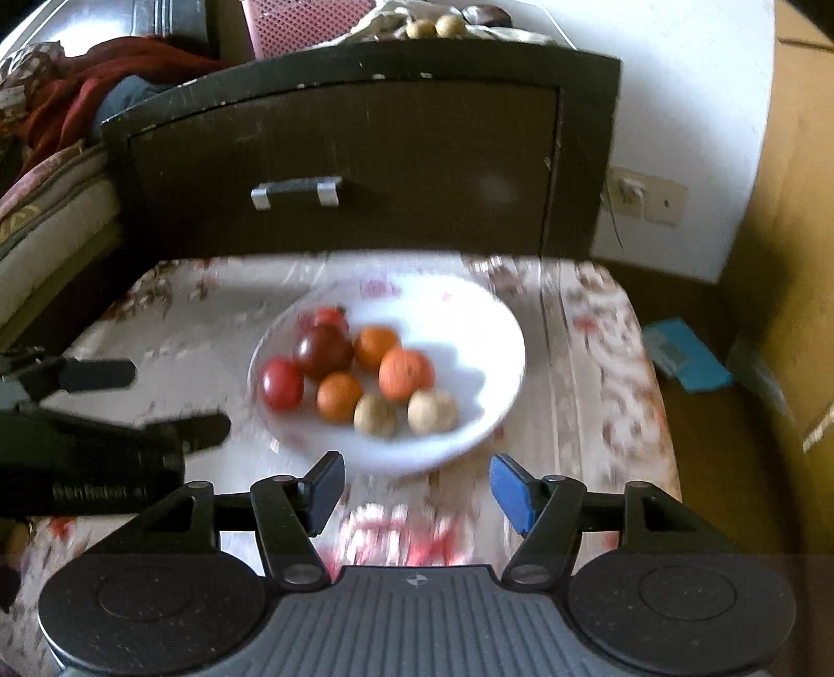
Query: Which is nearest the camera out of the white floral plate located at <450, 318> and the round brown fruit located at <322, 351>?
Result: The round brown fruit.
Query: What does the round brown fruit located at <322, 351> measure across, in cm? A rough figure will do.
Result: Approximately 4 cm.
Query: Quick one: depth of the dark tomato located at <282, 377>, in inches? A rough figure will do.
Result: Approximately 9 in.
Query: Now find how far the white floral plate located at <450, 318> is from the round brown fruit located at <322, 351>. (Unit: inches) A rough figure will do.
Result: Approximately 4 in.
